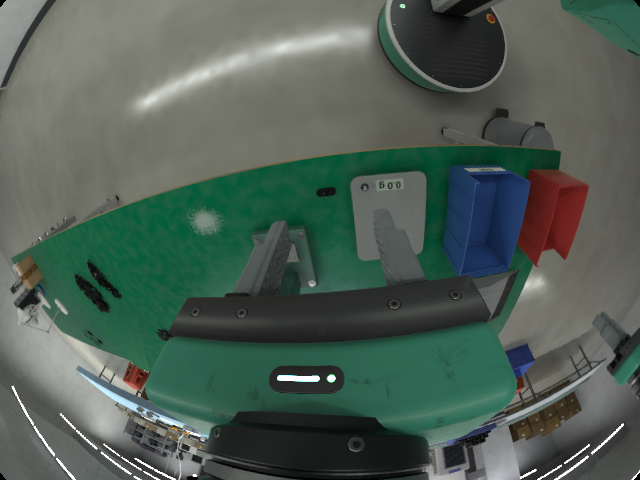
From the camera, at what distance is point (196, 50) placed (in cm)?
87.2

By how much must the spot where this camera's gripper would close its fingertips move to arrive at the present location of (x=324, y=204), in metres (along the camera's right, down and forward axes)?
(0.003, -0.072, 0.376)

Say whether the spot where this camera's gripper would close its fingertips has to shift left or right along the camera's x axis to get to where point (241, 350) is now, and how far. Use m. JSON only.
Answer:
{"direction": "left", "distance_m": 0.031}

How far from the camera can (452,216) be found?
1.614 feet

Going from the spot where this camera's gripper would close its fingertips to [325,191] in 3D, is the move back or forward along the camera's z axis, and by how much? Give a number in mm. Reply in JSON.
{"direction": "forward", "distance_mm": 354}

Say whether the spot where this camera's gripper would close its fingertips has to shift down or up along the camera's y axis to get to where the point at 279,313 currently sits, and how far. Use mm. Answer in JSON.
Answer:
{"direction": "down", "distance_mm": 33}

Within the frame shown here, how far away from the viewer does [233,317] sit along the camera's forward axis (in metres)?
0.075

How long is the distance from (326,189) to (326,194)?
0.011m

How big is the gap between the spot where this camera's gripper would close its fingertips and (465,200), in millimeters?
384

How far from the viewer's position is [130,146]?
1.160 meters

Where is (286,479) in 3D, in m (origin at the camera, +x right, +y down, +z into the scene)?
(-0.006, 0.042, 0.027)

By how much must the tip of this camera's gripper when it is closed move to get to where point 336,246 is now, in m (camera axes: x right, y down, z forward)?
(0.034, 0.025, 0.435)

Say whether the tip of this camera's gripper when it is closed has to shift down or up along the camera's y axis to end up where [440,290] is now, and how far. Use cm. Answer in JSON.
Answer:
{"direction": "down", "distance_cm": 2.5}

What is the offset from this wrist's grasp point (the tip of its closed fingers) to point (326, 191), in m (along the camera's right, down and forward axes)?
(0.007, -0.098, 0.354)

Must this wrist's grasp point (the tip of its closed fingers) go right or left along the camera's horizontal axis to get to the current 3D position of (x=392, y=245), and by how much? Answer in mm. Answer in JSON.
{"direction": "right", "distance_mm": 29}

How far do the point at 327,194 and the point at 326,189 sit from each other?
0.012 metres

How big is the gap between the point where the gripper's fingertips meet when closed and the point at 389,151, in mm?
376

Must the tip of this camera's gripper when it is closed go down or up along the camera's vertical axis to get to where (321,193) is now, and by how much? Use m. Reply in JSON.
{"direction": "up", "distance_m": 0.095}

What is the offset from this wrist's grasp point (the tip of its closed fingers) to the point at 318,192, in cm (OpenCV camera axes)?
(-1.1, -9.7, 35.9)

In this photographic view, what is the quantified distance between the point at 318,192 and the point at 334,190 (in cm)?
3.6
